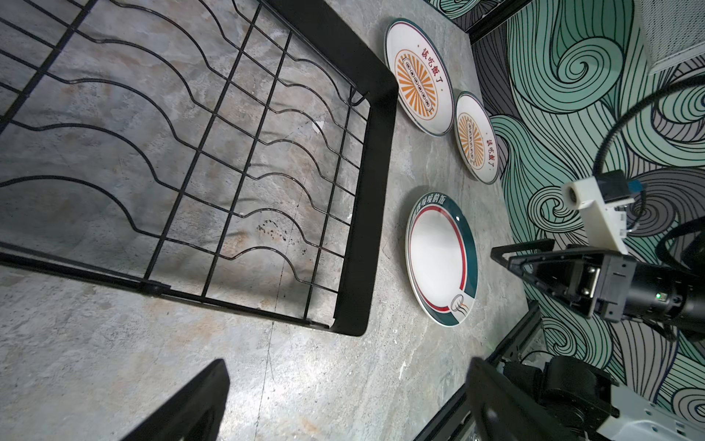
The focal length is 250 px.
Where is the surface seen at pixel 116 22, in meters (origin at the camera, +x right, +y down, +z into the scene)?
(-0.177, -0.146, 0.189)

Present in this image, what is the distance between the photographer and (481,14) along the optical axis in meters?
0.667

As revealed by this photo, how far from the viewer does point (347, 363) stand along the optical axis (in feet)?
0.919

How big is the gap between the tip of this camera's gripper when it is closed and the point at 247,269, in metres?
0.160

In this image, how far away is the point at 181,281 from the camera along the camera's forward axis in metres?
0.195

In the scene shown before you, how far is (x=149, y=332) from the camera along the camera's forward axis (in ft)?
0.590

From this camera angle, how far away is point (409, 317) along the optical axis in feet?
1.171

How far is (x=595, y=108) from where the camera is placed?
55.9 cm

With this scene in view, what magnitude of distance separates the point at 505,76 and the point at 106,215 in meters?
0.871

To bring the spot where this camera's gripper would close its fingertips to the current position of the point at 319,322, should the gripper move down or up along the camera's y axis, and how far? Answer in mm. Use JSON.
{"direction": "down", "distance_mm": 45}

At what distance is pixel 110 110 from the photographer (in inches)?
7.11

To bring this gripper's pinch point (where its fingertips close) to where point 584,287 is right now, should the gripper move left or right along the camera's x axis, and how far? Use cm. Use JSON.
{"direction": "right", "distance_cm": 23.3}

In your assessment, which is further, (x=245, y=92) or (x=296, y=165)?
(x=296, y=165)

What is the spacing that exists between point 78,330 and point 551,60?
3.017 feet

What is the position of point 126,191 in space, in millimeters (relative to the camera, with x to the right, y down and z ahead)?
(-162, -24, 181)

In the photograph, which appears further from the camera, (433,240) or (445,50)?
(445,50)

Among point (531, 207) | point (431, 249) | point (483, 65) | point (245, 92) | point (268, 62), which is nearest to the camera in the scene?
point (245, 92)

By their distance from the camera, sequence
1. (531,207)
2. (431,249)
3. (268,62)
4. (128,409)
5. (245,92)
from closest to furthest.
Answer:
(128,409), (245,92), (268,62), (431,249), (531,207)

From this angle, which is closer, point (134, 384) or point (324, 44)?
point (134, 384)

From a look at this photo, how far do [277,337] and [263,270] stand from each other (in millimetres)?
61

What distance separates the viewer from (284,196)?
10.00 inches

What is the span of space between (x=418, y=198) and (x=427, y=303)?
158 mm

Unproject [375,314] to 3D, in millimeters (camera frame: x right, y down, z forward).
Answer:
(36, 105, 316)

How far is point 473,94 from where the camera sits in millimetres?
570

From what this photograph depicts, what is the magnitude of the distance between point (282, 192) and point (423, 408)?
13.18 inches

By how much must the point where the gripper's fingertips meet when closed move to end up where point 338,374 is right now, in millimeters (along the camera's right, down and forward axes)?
(-9, 101, 177)

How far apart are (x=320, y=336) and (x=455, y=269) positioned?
0.970 ft
